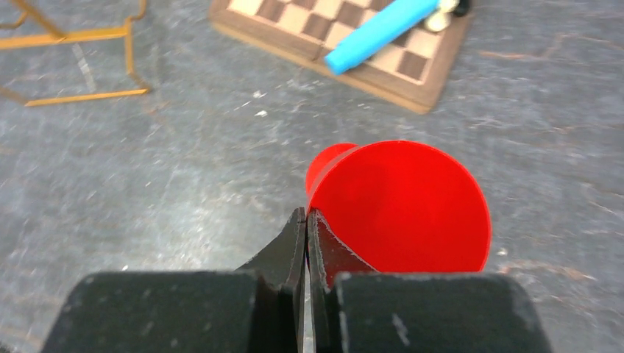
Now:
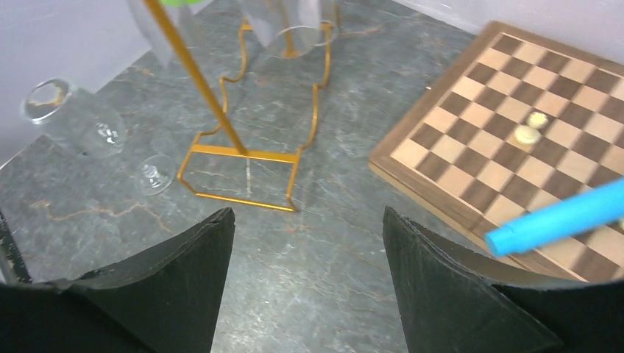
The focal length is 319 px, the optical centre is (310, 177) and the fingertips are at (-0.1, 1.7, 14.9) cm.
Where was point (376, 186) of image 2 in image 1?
[225, 46]
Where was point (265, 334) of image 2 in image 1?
[156, 212]
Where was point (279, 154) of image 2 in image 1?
[107, 30]
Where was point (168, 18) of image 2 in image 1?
out of view
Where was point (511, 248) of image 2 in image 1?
[346, 65]
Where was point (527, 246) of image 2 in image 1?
[358, 60]
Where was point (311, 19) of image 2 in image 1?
out of view
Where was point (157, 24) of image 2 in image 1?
out of view
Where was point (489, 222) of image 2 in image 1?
[329, 48]
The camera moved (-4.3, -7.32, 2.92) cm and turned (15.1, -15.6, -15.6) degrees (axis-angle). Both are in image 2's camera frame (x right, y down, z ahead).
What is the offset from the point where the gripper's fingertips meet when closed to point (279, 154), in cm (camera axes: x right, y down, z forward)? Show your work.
Match in image 1: (107, 30)
Lens distortion: small
With the camera's turn undone = (107, 30) rotated by (-15.1, 15.6, 15.6) degrees = (251, 103)
Disparity in y = 103 - 154 = -51 px
Pixels from centre = 103 - 177 = -74 px
Depth = (focal length * move down - pixels from centre * move ahead) / disparity = (319 * (-7.32) - (-74) * 2.92) / (-51) = (-2335.08 - (-216.08)) / (-51) = -2119 / (-51) = 41.5 cm
Right of the camera = (x - centre x) * depth / focal length = (279 - 310) * 41.5 / 319 = -4.0 cm
Down from the camera = (y - centre y) * depth / focal length = (154 - 177) * 41.5 / 319 = -3.0 cm
From the fingertips = (right, down, depth) - fingertips = (-4.0, -3.0, 41.5) - (-0.1, 1.7, 14.9) = (-3.9, -4.7, 26.6) cm
Between the fingers? no
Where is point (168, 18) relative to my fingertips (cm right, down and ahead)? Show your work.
Match in image 1: out of view, so can't triangulate
Depth ≈ 23.0 cm
Right of the camera ≈ -10.3 cm
Down from the camera ≈ -11.7 cm
From the fingertips = (right, down, depth) - fingertips = (-10.3, -11.7, 23.0) - (-0.1, 1.7, 14.9) = (-10.2, -13.4, 8.1) cm
Between the fingers? no
